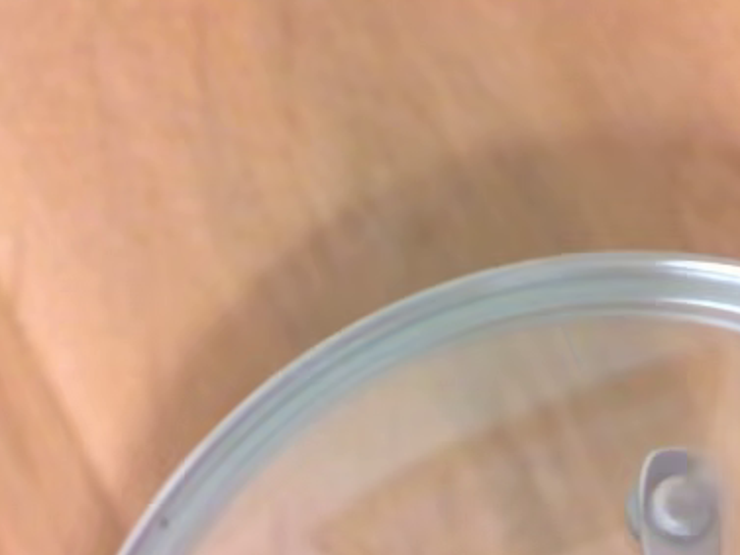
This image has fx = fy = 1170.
The surface at (x=727, y=220) appears at a camera distance of 21.7cm.
The depth of the surface at (x=279, y=95) is 21.6cm.
The z-distance from the camera to the surface at (x=422, y=206) is 21.3cm.
Judging by eye, the surface at (x=154, y=16) is 21.7cm from the camera.
